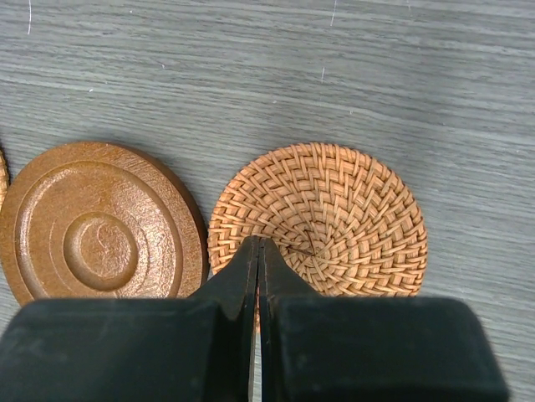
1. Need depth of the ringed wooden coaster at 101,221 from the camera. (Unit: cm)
It's about 16.1 cm away.
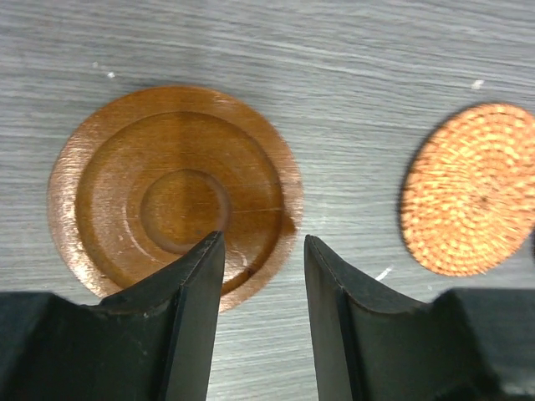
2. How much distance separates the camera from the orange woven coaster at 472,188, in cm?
It's roughly 18.9 cm from the lens.
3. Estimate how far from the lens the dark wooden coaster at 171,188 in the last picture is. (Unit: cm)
Looks like 14.7 cm.
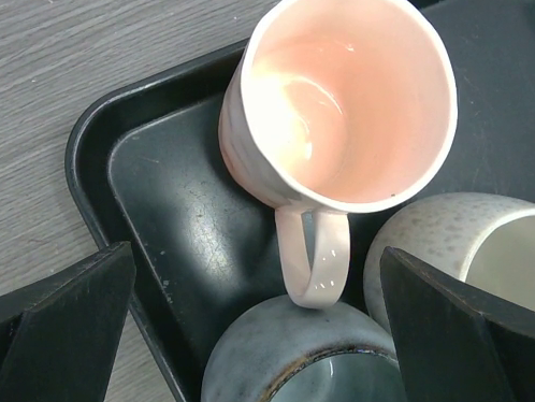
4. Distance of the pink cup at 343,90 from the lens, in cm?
The depth is 22.6 cm.
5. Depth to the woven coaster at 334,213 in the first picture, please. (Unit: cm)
I'd estimate 14.5 cm.
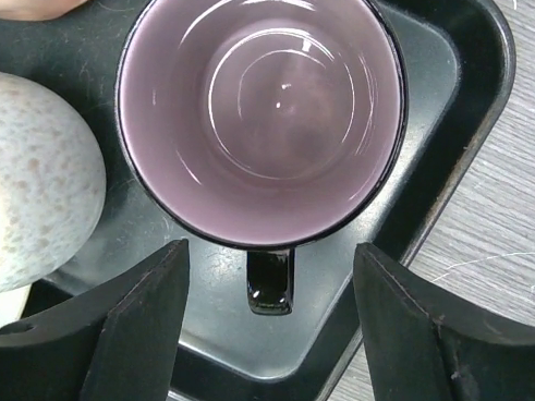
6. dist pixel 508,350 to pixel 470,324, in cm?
2.8 cm
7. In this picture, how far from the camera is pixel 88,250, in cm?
It's about 23.9 cm away.
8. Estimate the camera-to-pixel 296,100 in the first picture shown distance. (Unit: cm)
The camera is 14.5 cm from pixel 296,100 in the first picture shown.
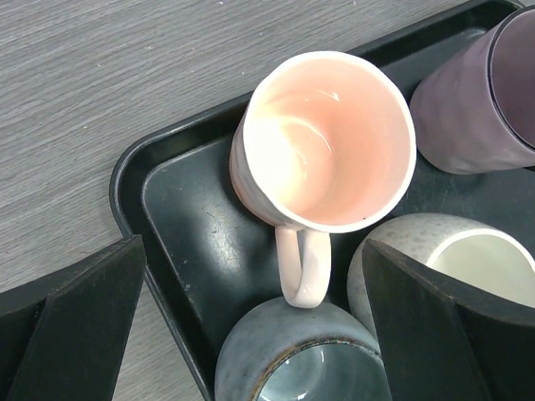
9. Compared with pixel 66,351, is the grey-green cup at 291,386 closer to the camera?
no
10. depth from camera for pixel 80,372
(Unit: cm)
The depth is 9.4 cm.
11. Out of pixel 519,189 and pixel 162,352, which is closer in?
Should be pixel 162,352.
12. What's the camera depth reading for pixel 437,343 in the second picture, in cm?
It's 4.1 cm away.
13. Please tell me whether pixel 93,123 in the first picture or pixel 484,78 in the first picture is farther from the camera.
Pixel 93,123 in the first picture lies farther out.
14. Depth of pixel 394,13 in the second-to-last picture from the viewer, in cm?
19.4 cm from the camera.
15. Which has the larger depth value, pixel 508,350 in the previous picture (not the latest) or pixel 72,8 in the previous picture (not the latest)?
That would be pixel 72,8 in the previous picture (not the latest).
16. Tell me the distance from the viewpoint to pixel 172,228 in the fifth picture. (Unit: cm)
Somewhere near 24.3 cm.
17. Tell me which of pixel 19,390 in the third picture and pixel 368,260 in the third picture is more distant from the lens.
I'd go with pixel 368,260 in the third picture.
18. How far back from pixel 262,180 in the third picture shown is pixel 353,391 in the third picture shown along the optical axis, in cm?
Estimated 3.8 cm.
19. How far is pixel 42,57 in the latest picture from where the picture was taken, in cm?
Maybe 23.5 cm.
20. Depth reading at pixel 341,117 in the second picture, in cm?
It's about 16.3 cm away.
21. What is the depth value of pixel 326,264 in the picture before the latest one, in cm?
It's about 22.7 cm away.
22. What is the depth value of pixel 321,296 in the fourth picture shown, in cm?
Pixel 321,296 in the fourth picture shown sits about 23.1 cm away.
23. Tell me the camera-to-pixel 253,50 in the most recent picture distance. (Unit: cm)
It's about 26.6 cm away.
